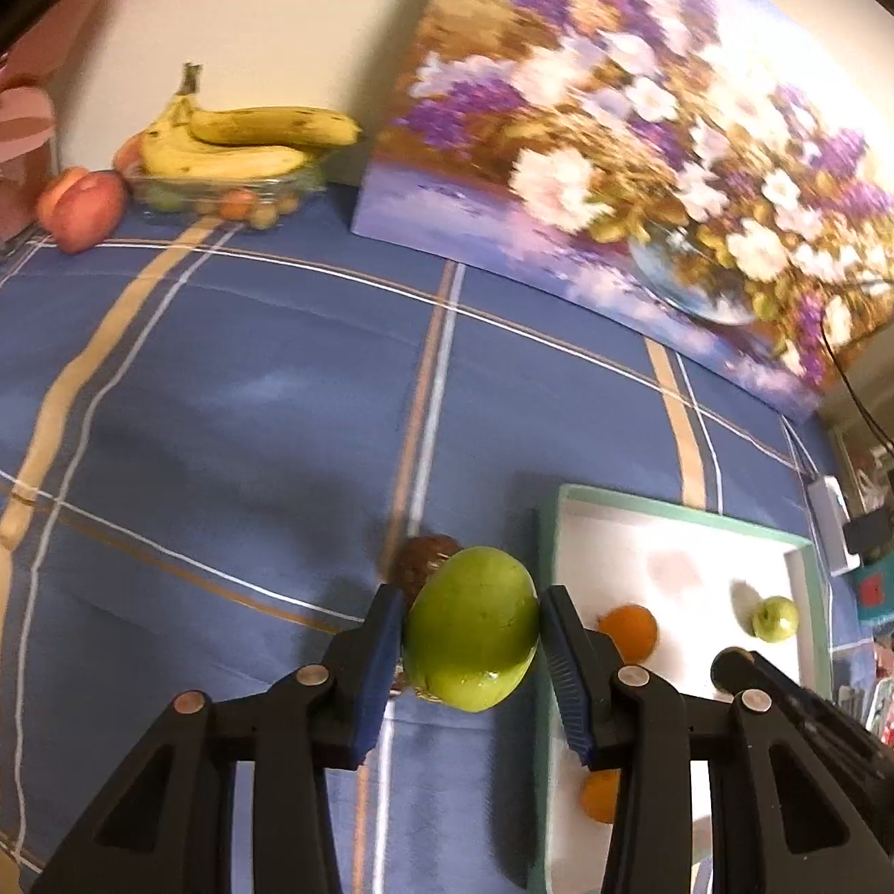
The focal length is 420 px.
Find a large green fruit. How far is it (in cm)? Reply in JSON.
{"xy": [473, 625], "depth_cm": 10.7}
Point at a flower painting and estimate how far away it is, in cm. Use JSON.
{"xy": [679, 169], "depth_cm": 24.4}
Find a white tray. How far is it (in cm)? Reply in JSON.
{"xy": [611, 547], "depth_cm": 25.0}
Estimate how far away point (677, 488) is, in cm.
28.8
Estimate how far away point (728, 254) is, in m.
0.296
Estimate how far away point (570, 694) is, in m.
0.082
